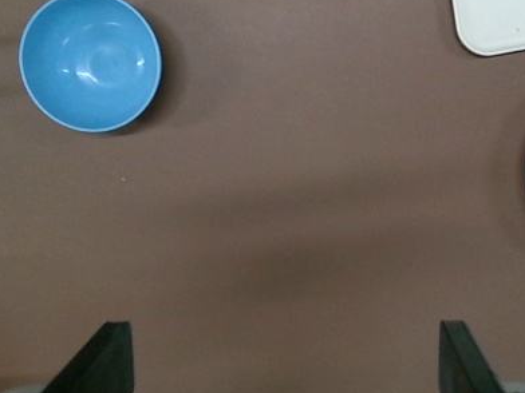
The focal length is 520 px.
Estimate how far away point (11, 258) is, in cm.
56.7
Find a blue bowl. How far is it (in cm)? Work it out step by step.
Position in the image: (89, 51)
Opposite edges: (20, 61), (161, 61)
Size in the image = 161 - 20 = 141 px
Physical size ~ 13.2 cm
Distance = focal length * physical size / size in the image = 520 * 13.2 / 141 = 48.7 cm
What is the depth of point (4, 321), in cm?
57.5
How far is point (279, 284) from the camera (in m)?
0.576
